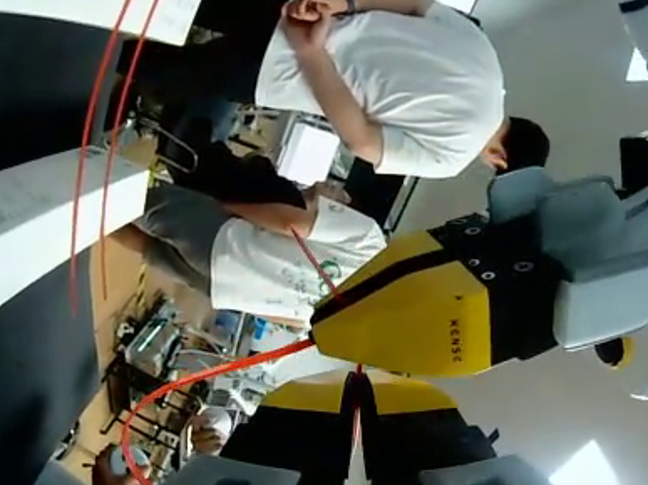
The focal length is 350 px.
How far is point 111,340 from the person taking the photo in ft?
6.789

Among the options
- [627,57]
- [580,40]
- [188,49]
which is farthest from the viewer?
[580,40]

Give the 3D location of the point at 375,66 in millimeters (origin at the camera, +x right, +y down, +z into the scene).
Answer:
(114, -408, 739)

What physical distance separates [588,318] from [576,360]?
2033 millimetres

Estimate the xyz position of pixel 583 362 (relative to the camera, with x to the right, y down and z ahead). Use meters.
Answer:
(1.363, 0.679, 1.438)

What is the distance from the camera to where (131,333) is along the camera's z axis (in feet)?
7.404

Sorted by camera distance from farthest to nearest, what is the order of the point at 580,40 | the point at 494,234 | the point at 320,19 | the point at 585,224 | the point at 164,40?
1. the point at 580,40
2. the point at 320,19
3. the point at 164,40
4. the point at 494,234
5. the point at 585,224

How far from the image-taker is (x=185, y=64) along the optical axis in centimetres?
82.8

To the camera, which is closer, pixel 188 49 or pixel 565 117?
pixel 188 49

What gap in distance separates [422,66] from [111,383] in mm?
2719

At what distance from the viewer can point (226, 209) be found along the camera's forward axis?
116.4 centimetres

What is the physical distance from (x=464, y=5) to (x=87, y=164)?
2254 mm

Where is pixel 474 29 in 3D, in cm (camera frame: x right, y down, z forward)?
(38.6, -55.9, 74.0)

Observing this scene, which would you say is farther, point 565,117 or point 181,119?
point 565,117

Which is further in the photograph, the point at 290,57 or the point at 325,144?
the point at 325,144

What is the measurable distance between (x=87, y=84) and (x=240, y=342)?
9.956ft

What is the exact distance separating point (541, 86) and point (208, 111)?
336.1 centimetres

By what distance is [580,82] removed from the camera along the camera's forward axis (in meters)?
2.197

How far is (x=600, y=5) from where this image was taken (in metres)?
1.943

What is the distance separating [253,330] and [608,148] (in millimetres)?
3438

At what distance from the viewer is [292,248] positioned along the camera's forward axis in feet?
3.705

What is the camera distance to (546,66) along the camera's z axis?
2.862 m

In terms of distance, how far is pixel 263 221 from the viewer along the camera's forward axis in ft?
3.753
